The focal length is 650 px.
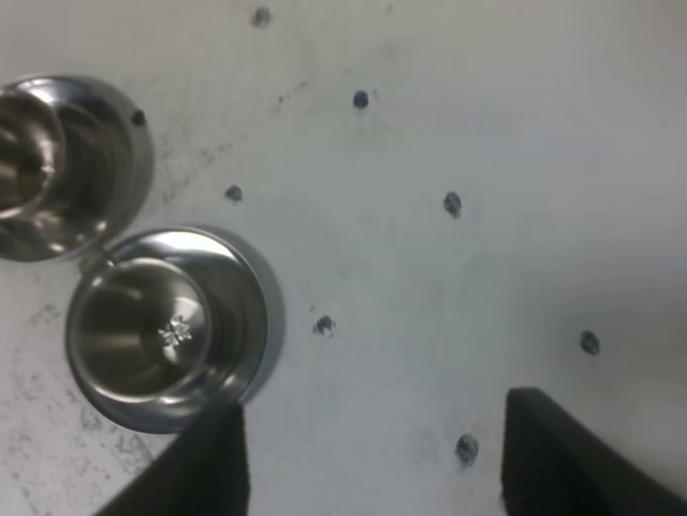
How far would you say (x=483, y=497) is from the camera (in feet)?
0.920

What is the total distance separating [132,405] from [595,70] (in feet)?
0.848

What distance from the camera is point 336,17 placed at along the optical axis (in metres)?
0.319

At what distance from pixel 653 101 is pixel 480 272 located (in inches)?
4.38

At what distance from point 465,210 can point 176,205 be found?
136 mm

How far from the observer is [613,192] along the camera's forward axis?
0.295 m

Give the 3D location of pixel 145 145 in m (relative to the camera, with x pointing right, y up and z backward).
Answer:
(-0.097, 0.055, -0.318)

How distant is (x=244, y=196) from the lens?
1.018ft

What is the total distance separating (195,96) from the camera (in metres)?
0.319

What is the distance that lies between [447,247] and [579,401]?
0.284ft

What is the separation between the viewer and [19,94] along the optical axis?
0.952 feet

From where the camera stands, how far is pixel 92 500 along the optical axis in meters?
0.297

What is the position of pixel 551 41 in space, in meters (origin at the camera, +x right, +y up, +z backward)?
(0.096, 0.102, -0.309)

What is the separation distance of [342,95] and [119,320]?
14.5cm

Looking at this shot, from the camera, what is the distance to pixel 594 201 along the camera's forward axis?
0.295 m

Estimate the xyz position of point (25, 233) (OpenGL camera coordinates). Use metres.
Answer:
(-0.149, 0.012, -0.306)

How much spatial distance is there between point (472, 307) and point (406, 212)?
53 mm

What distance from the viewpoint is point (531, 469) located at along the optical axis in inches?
4.26
